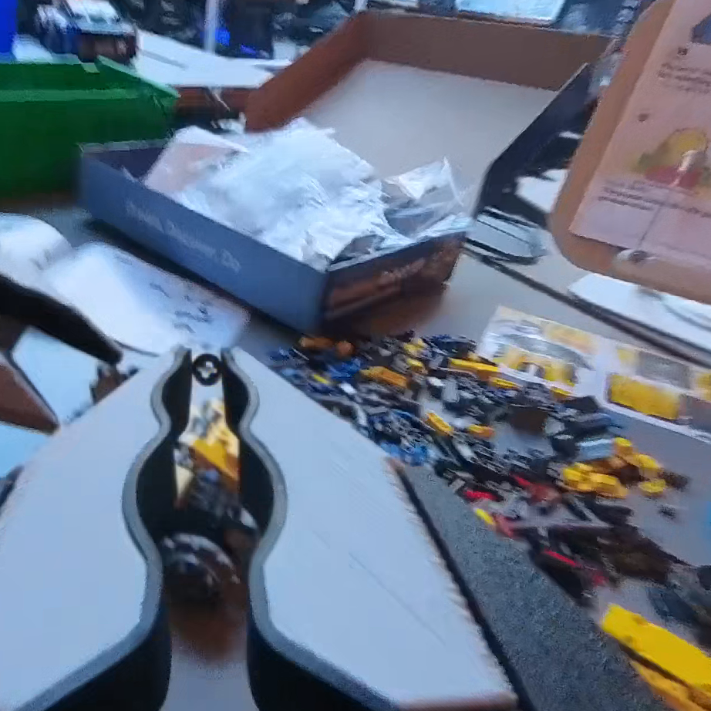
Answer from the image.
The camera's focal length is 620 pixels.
viewer distance to the spot at pixel <638, 618>:
32 cm
the spot at pixel <447, 341> depth:
53 cm
the spot at pixel <311, 155> depth value:
61 cm
